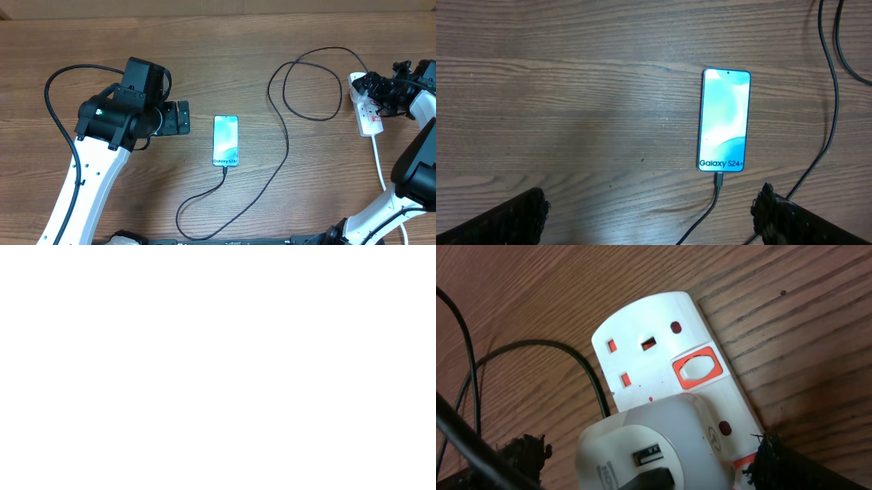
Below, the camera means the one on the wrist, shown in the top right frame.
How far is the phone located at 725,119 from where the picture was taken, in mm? 339mm
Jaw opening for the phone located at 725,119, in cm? 7.4cm
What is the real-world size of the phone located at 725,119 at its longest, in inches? 6.1in
